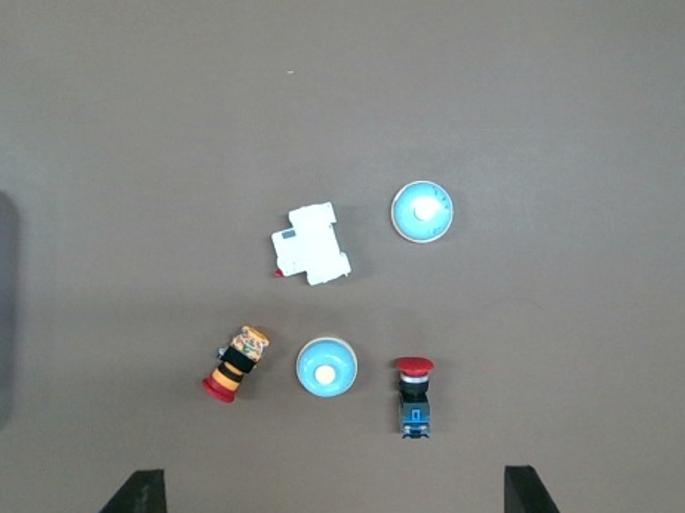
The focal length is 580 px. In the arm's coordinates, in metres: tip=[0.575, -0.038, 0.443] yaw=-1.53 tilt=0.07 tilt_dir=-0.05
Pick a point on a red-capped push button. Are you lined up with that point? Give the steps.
Red-capped push button: at (417, 366)
Spot straight below the gripper: (356, 306)
Offset right in the image ≈ 0.063 m
Offset up in the image ≈ -0.061 m
Image right, in the arm's axes = (cos(yaw), sin(yaw)) = (cos(-1.53), sin(-1.53)) = (0.041, -0.999)
Image up, in the arm's axes = (-sin(yaw), cos(yaw)) = (0.999, 0.041)
Move = offset right × image right + offset up × image up = 0.063 × (0.041, -0.999) + (-0.061) × (0.999, 0.041) = (-0.058, -0.065) m
New position = tip + move = (0.575, -0.038) + (-0.058, -0.065) = (0.517, -0.103) m
Distance to move = √((-0.058)² + (-0.065)²) = 0.087 m
Lined up (within 0.02 m)? 0.087 ≥ 0.02, so no
